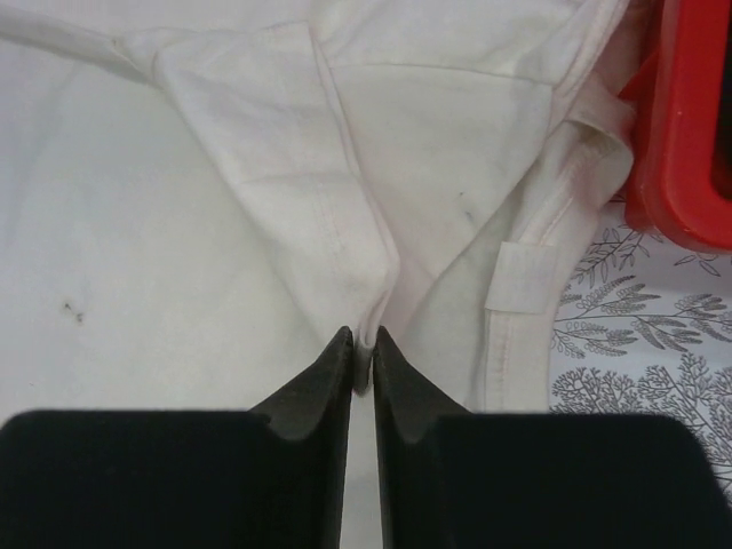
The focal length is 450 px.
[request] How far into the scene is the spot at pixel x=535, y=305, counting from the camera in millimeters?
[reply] 206
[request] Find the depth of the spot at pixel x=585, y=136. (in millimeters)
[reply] 196
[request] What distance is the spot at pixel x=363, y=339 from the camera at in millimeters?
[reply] 134
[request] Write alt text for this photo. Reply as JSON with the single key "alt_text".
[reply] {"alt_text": "A black two-fingered gripper pinching a fold of pale fabric, with part of a red object at the right edge."}
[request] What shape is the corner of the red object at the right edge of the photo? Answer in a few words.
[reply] Rounded
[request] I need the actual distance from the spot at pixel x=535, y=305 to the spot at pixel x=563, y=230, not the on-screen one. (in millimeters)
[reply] 37
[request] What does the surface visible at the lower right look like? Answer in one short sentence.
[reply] It is a pale surface printed with dark, leafy plant drawings.
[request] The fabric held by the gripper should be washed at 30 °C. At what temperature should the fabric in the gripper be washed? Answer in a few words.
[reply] 30 °C
